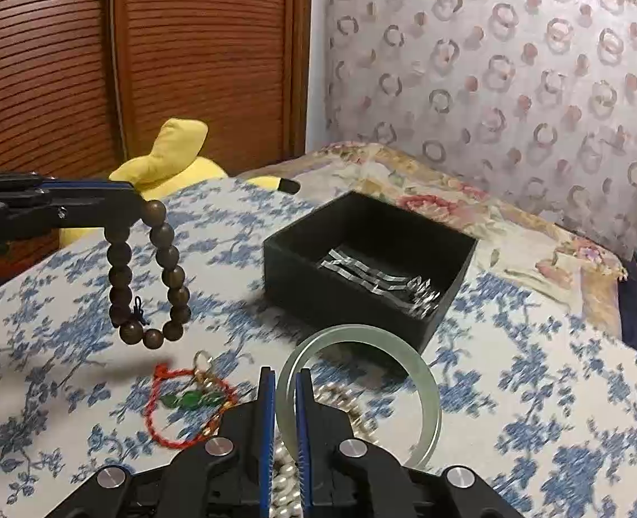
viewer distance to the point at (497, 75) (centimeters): 155.6
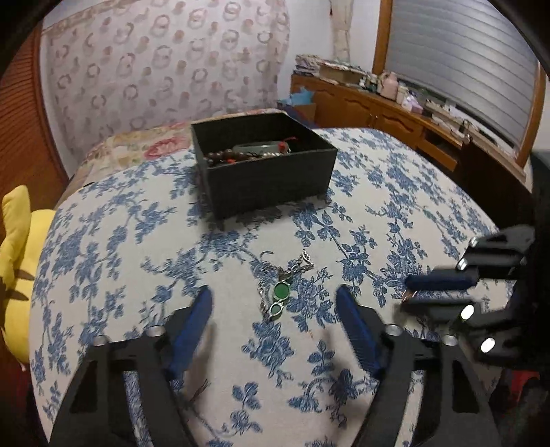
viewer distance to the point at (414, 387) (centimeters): 9.8
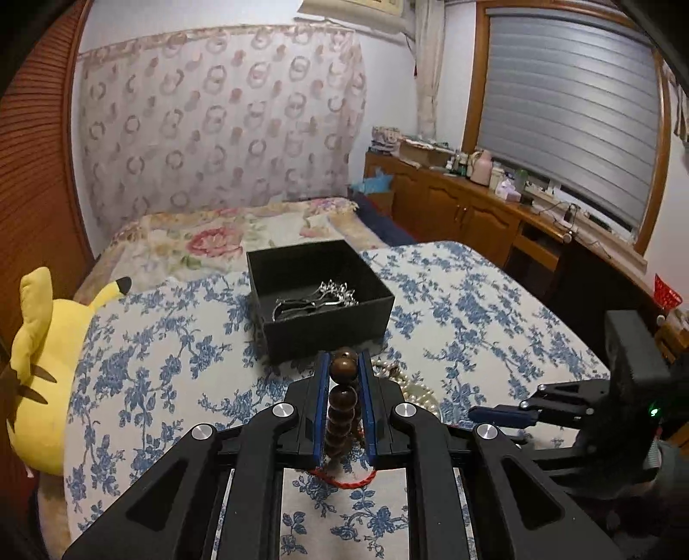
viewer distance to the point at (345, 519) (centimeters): 13.7
